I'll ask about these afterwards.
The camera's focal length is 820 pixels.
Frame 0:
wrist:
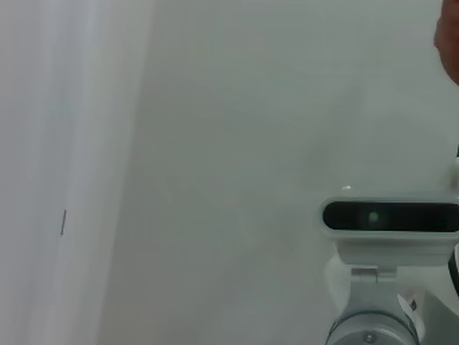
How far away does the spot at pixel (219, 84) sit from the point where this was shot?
About 1.68 m
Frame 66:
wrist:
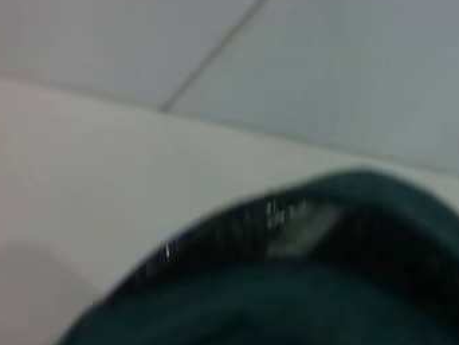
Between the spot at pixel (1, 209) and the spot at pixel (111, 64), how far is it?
About 0.10 m
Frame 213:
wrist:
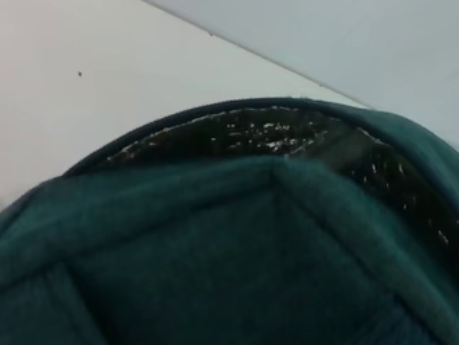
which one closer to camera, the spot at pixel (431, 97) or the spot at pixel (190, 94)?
The spot at pixel (190, 94)
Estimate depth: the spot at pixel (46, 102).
About 0.39 m
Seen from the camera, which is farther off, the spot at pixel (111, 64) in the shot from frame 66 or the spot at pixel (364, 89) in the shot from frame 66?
The spot at pixel (364, 89) in the shot from frame 66
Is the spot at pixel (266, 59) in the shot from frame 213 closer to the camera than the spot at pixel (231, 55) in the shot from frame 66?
No
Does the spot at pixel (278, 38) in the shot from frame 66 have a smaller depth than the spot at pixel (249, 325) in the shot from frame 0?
Yes
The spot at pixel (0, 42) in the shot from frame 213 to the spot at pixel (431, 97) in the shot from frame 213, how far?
About 0.41 m
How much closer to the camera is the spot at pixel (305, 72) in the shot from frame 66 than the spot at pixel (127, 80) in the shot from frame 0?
1.05 m
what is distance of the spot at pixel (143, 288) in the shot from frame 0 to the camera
About 1.67 m
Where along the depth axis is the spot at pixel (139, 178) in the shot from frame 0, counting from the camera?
About 1.67 m
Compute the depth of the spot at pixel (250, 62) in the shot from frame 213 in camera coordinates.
About 0.55 m
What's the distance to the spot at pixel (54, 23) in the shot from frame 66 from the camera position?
About 0.41 m
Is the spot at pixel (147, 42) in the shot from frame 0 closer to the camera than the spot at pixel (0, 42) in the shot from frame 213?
No
